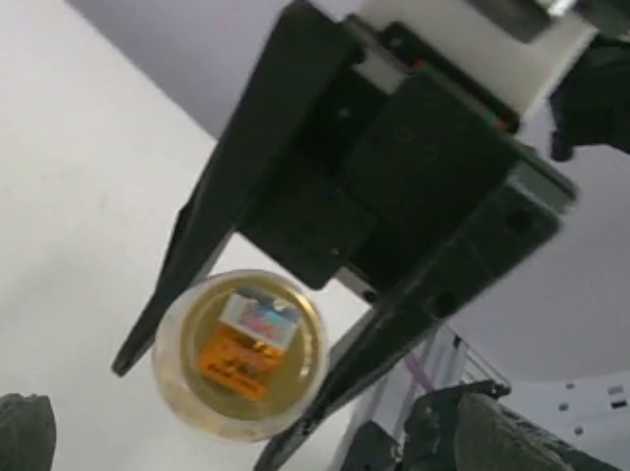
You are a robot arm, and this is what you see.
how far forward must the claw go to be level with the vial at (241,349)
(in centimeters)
roughly 3.4 cm
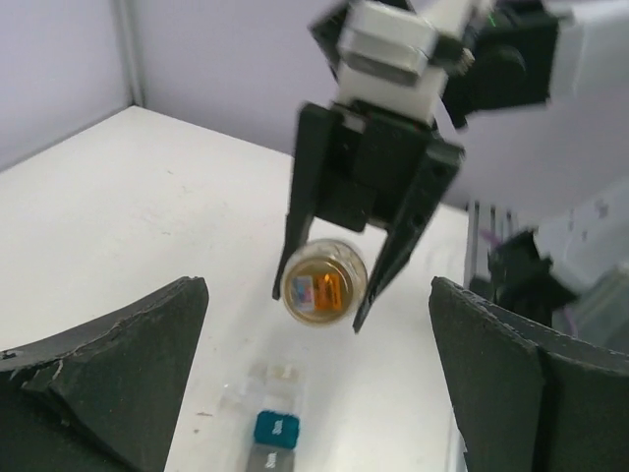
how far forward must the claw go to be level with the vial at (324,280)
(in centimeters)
roughly 2.9 cm
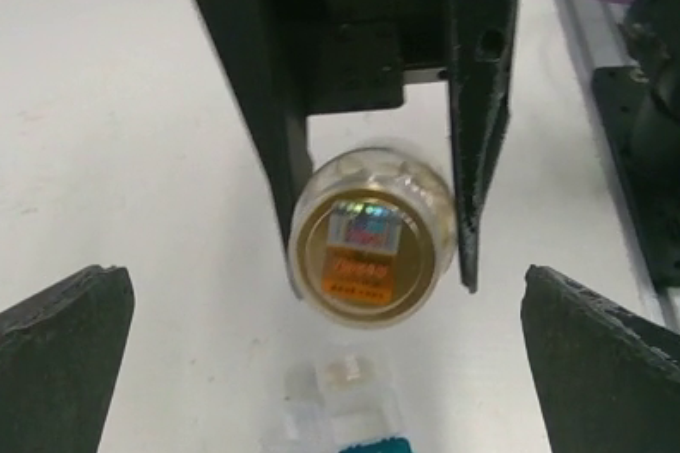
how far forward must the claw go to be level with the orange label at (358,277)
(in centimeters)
roughly 1.6 cm
